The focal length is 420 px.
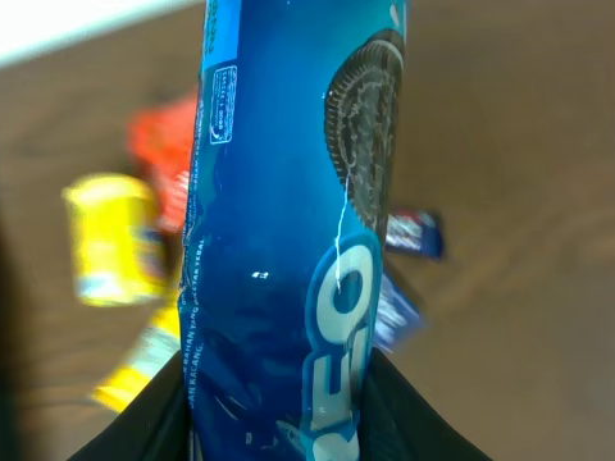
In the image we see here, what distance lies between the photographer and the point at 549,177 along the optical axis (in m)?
0.338

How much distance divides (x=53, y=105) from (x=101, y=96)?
0.159 feet

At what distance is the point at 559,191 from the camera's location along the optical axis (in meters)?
0.335

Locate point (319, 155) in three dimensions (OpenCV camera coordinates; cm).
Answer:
(0.2, -1.3, 7.4)

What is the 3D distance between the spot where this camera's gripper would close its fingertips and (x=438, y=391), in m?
0.246

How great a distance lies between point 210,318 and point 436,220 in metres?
0.285

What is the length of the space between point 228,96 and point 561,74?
374mm

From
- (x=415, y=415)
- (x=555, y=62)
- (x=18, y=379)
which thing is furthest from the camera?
(x=555, y=62)

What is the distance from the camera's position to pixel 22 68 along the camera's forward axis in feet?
1.250

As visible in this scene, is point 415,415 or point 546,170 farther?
point 546,170

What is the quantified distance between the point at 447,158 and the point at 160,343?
0.864ft

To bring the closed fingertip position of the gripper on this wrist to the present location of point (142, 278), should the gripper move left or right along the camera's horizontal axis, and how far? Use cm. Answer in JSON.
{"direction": "left", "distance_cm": 11.0}

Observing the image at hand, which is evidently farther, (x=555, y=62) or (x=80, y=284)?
(x=555, y=62)

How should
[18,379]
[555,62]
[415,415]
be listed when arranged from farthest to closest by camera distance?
[555,62] → [18,379] → [415,415]

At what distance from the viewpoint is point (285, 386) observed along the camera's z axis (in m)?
0.071

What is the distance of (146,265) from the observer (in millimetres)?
296

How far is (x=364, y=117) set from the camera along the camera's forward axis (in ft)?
0.254

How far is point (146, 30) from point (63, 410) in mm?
345

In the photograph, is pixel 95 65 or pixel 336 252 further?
pixel 95 65

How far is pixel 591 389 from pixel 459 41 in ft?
0.947

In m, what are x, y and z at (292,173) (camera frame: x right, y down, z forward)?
(-0.003, -0.010, 0.073)

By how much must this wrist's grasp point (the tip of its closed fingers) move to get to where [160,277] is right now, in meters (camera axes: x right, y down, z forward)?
(-0.105, 0.002, 0.217)

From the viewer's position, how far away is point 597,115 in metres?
0.349

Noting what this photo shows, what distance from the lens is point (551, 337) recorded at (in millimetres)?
311

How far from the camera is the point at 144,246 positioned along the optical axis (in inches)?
11.78

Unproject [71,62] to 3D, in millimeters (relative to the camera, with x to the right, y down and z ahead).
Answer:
(-229, -163, 381)

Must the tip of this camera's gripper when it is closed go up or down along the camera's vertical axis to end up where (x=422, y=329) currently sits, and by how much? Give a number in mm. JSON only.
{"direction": "down", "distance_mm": 39}
